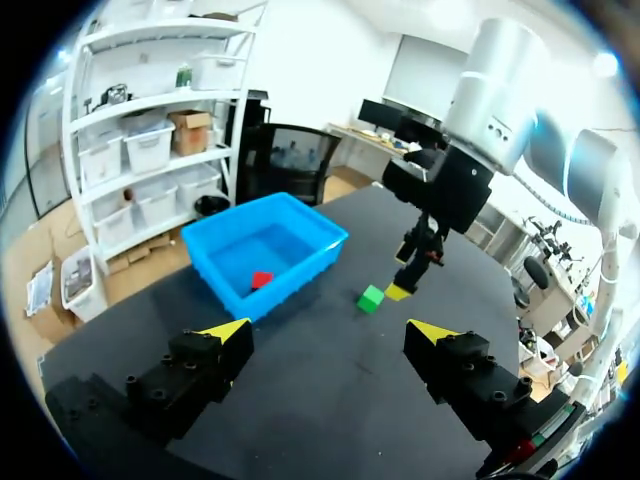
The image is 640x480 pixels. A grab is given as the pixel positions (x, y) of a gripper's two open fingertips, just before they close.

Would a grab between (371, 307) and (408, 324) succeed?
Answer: No

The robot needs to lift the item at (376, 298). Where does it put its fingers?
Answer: [[356, 293], [381, 310]]

